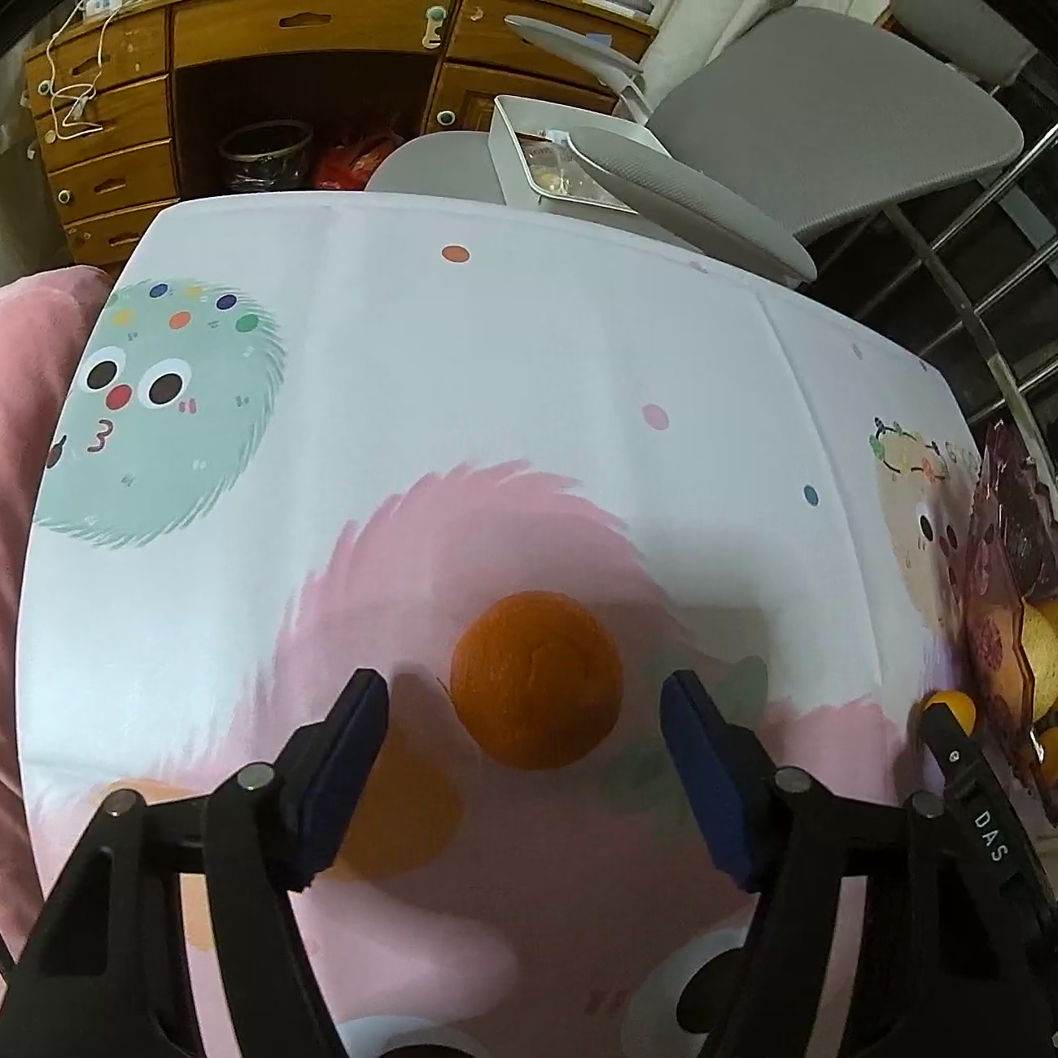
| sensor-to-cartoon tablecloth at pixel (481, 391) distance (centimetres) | 17.1 |
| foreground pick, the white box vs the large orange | large orange |
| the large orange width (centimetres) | 4.1 |
